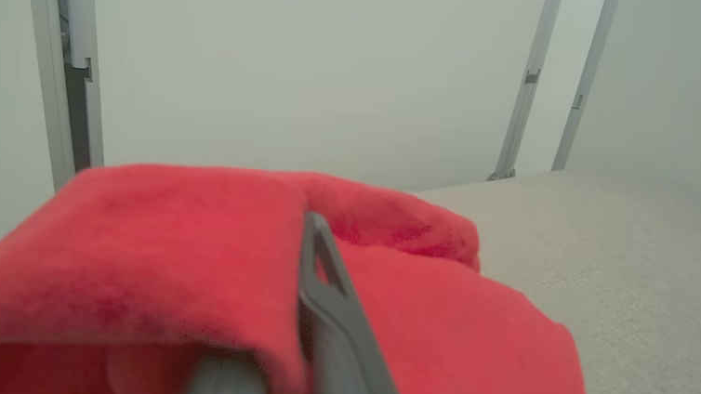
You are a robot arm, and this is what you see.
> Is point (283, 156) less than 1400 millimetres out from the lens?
yes
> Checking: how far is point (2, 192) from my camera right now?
58.9 centimetres
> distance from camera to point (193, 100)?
71.9 centimetres
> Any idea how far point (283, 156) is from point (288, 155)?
1.3 centimetres
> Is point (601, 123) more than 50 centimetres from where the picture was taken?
yes
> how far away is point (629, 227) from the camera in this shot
62.6 centimetres
